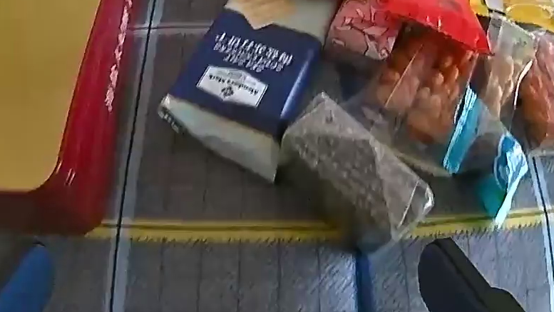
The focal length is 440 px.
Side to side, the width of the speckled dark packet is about 1.3 inches.
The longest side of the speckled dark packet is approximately 2.3 inches.
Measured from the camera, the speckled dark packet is 6.0 inches away.
